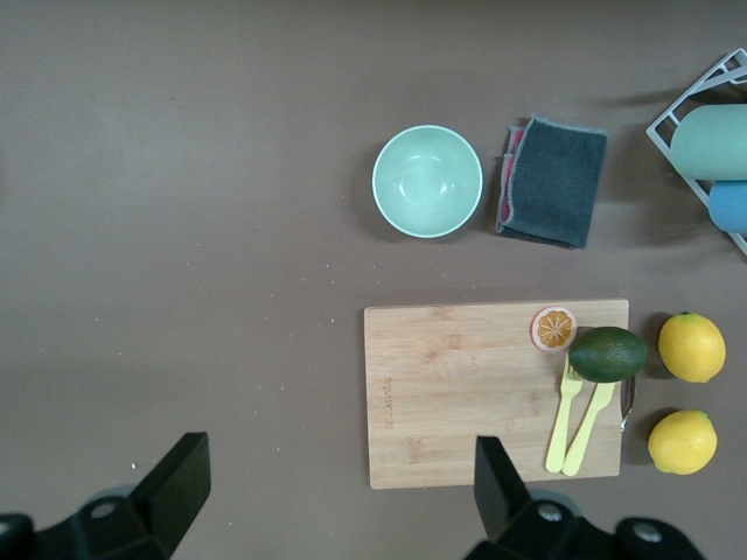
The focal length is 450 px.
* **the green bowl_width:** 11.9 cm
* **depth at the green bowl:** 52.5 cm
